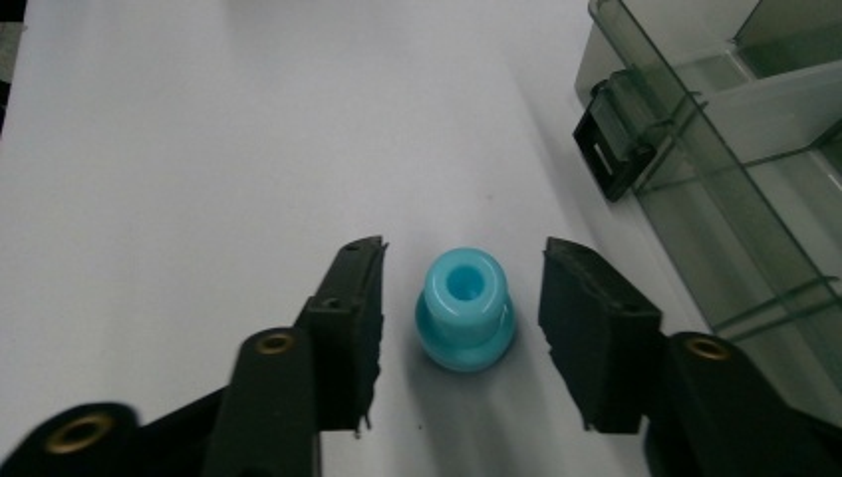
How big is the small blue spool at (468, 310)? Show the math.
Real size: about 2.5 cm
Edge pixels: (416, 310), (513, 310)
Size in the image = 513 - 416 = 97 px
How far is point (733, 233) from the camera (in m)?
0.096
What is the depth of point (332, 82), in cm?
17.0
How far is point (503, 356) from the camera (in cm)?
12.0
